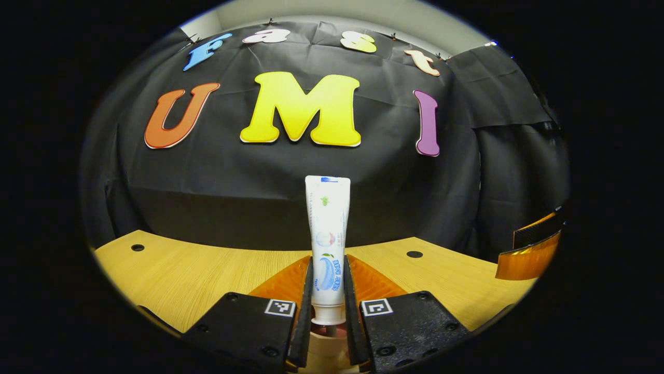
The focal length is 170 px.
Question: Between pixel (x=227, y=136) and pixel (x=434, y=125), which is at greater depth?
Answer: pixel (x=434, y=125)

Question: Check: pixel (x=285, y=185) nearer than 60 cm to camera? Reply YES or NO.
Answer: YES

Question: Given pixel (x=293, y=206) and pixel (x=421, y=245), return the one closer to the camera.
Answer: pixel (x=293, y=206)

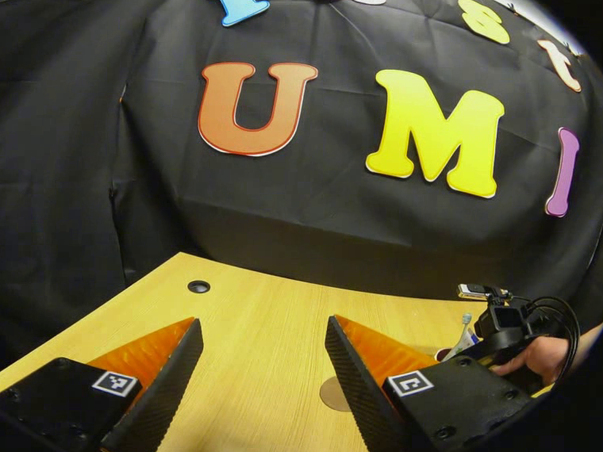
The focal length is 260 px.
Question: Between pixel (x=420, y=181) and pixel (x=243, y=253), which is at greater depth?
Answer: pixel (x=243, y=253)

Question: Check: pixel (x=224, y=349) nearer than 84 cm to camera? Reply YES or NO.
Answer: YES

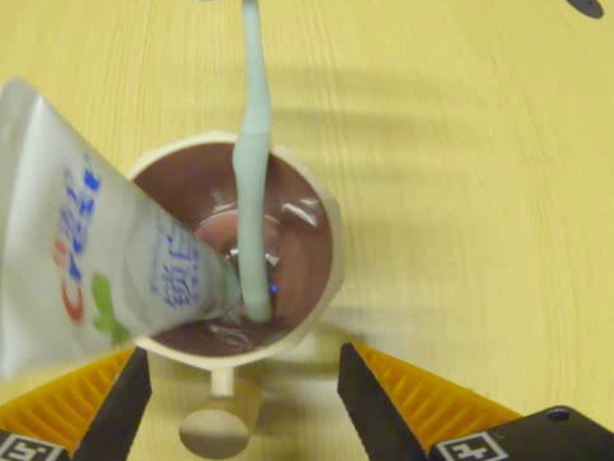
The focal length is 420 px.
Question: Between pixel (x=57, y=402) and pixel (x=474, y=39), which is at greater depth?
Answer: pixel (x=474, y=39)

Question: Check: pixel (x=101, y=66) nearer than 10 cm to camera? Reply YES or NO.
Answer: NO

